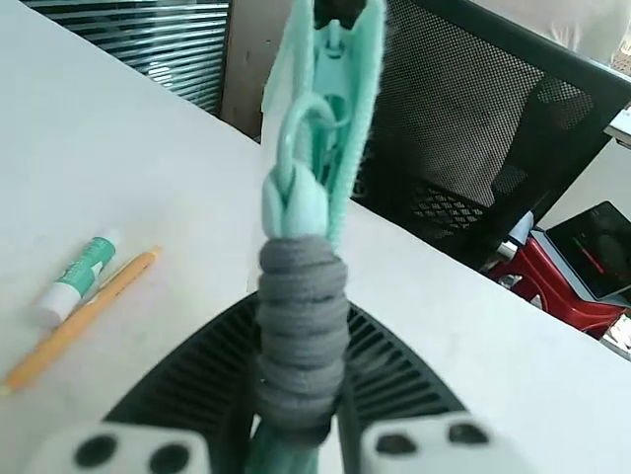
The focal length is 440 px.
Prompt: Does the glue stick at 69,288 surpass 4 centimetres in width? Reply YES or NO.
Response: NO.

